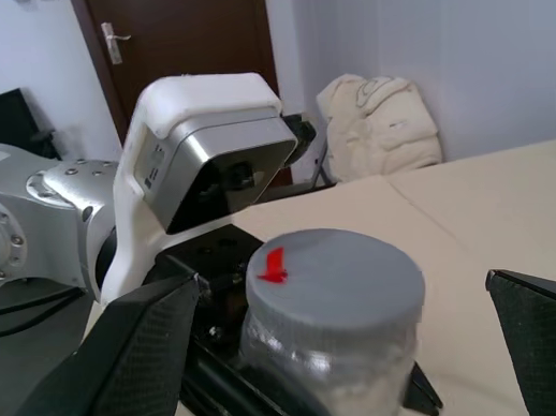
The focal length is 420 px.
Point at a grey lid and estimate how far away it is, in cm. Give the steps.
Location: (351, 285)
Edge pixels: (247, 283), (423, 283)
Apparent span = 423 − 247 = 176 px
True span ≈ 4.3 cm
Distance = focal length × true span / apparent span = 420 × 4.3 / 176 = 10.3 cm
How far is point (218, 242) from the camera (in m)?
0.166
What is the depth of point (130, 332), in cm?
6.7
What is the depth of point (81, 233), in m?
0.178
